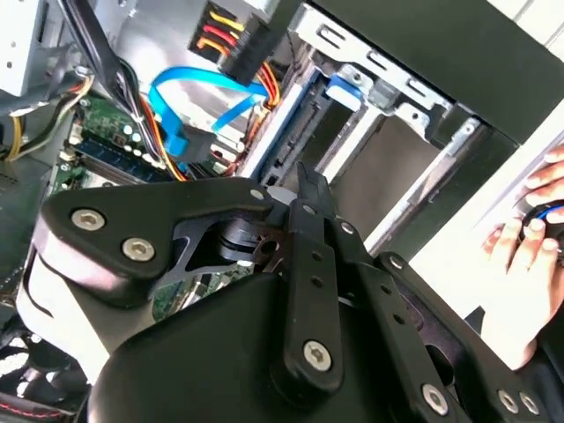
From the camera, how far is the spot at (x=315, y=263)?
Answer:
4 inches
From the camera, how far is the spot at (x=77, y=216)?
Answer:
3 inches
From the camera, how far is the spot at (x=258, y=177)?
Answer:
8 inches
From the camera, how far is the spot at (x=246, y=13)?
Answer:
11 inches
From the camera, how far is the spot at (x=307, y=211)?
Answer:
5 inches
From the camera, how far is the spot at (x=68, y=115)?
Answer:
13 inches
